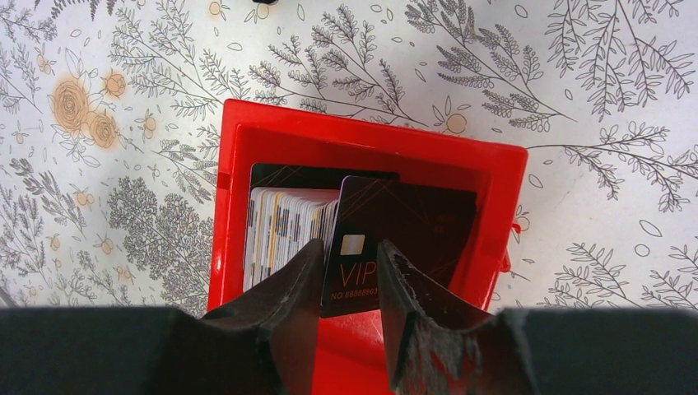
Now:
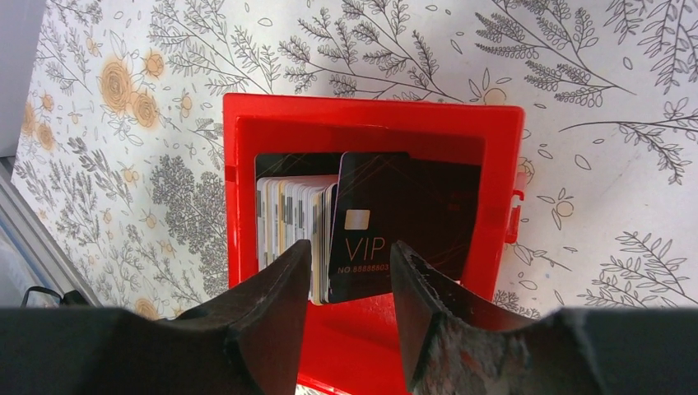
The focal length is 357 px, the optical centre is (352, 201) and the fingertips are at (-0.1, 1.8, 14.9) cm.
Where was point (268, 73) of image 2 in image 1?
[238, 96]
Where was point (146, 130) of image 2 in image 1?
[104, 151]
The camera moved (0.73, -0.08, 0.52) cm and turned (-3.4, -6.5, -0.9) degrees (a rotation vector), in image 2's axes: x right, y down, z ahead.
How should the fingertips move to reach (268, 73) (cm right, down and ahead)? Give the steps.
In image 1: (238, 96)
Lens distortion: small
Corrected for the turn = (238, 96) rotated by (3.4, 6.5, 0.9) degrees = (281, 75)
Shift in x = 281 − 268 = 13 px
Pixels from centre = 281 − 352 = -71 px
Depth = (focal length × move right − pixels from centre × move ahead) ÷ shift = (357 × 0.73 − (-71) × 0.52) ÷ 13 = (260.61 − (-36.92)) ÷ 13 = 297.53 ÷ 13 = 22.9 cm
Right of the camera = (x − centre x) × depth ÷ focal length = (268 − 352) × 22.9 ÷ 357 = -5.4 cm
Down from the camera = (y − centre y) × depth ÷ focal length = (73 − 201) × 22.9 ÷ 357 = -8.2 cm
From the fingertips = (right, down, depth) − fingertips = (-5.4, -8.2, 22.9) − (-0.1, 1.8, 14.9) = (-5.3, -10.0, 8.0) cm
If I closed now, would that point be between the fingertips? no
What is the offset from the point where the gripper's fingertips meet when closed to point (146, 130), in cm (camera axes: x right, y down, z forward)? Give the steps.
In image 1: (104, 151)
Lens distortion: small, but there's too little parallax to triangulate reliably
Estimated depth ≈ 29.7 cm
Right of the camera ≈ -17.3 cm
Down from the camera ≈ -6.0 cm
From the fingertips = (right, down, depth) − fingertips = (-17.3, -6.0, 29.7) − (-0.1, 1.8, 14.9) = (-17.2, -7.8, 14.8) cm
If I closed now, would that point be between the fingertips? no
